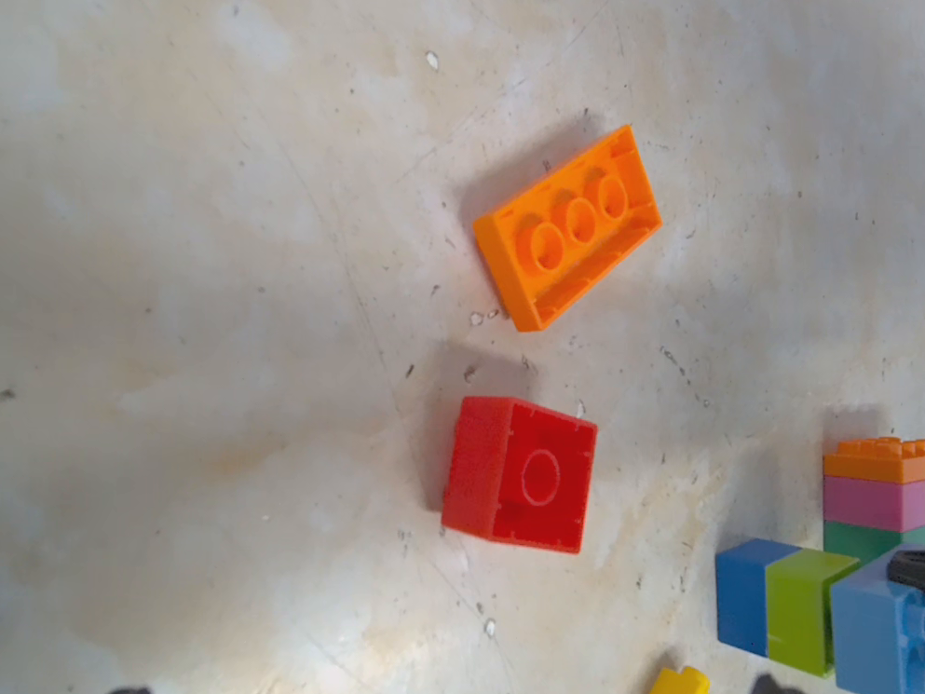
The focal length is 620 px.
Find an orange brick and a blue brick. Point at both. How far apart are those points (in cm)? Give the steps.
Orange brick: at (574, 224), depth ≈ 18.1 cm
Blue brick: at (903, 636), depth ≈ 19.1 cm
Gap in the image plane ≈ 15.4 cm
Depth gap = 19.1 - 18.1 = 1.0 cm
Straight-line distance = √(gap in the image plane² + depth gap²) = √(15.4² + 1.0²) = 15.4 cm
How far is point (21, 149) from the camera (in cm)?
11.0
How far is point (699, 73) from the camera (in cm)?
23.3
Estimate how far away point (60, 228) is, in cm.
11.3
